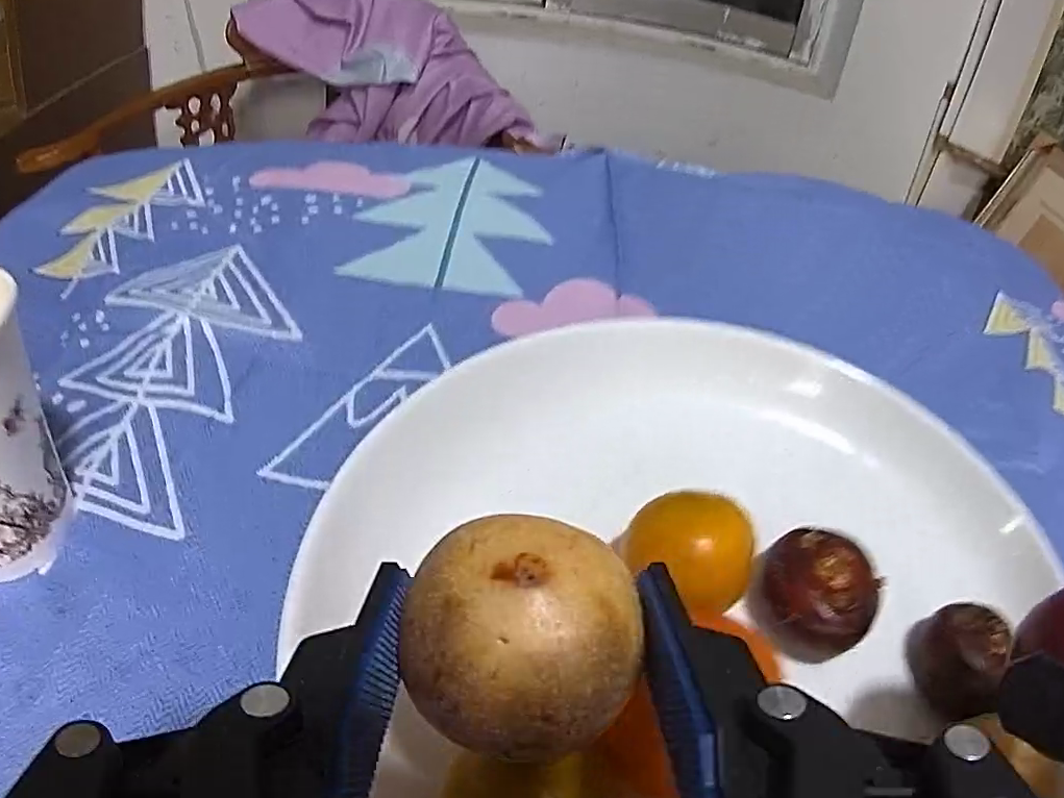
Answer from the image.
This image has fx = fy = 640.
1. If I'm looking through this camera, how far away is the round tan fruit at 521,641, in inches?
4 in
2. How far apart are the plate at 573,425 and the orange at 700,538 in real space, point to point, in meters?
0.07 m
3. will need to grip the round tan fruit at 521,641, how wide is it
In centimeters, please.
4 cm
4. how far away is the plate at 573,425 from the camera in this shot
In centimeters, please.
22 cm
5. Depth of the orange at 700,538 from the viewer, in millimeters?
161 mm
